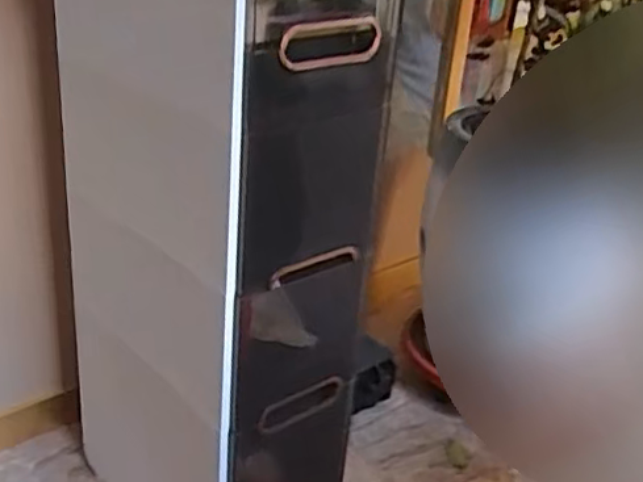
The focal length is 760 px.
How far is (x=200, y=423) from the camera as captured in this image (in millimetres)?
1081

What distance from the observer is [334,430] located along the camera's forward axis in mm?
1060

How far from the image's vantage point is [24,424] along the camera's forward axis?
127.8cm

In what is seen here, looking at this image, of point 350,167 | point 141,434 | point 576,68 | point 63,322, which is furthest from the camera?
point 576,68

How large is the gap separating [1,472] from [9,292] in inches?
13.09

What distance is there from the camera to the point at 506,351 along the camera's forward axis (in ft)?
5.53

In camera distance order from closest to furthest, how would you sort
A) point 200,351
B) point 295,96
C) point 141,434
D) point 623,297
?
1. point 295,96
2. point 200,351
3. point 141,434
4. point 623,297

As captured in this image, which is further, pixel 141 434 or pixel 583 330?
pixel 583 330

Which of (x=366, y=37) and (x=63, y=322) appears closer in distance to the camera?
(x=366, y=37)

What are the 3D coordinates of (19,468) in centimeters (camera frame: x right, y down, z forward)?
(-52.6, 39.7, 127.7)

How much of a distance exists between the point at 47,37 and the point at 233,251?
0.40m

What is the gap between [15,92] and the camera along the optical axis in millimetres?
1025

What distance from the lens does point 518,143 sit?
1.54m

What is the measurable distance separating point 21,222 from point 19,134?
0.16m

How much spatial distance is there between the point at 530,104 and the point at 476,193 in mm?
215

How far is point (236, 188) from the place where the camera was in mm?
737

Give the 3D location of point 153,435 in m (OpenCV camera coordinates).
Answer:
(-0.255, 0.296, 1.137)

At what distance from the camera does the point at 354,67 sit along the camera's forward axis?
31.22 inches

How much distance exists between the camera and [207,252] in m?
0.93

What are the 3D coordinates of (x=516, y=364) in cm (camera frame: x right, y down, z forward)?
(40.7, 26.3, 168.1)

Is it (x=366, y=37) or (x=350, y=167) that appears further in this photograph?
(x=350, y=167)

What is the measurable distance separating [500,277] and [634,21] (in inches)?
22.08

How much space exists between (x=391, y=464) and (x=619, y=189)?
69.2 centimetres
